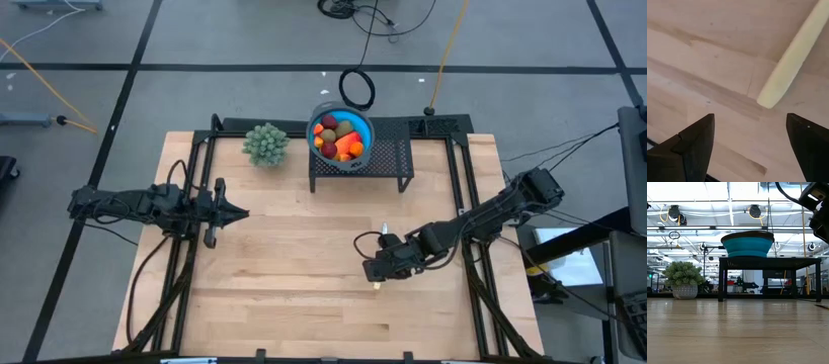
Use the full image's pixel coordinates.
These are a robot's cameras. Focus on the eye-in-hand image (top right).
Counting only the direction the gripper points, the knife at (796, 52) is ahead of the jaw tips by 0.04 meters.
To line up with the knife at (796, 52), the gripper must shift right.
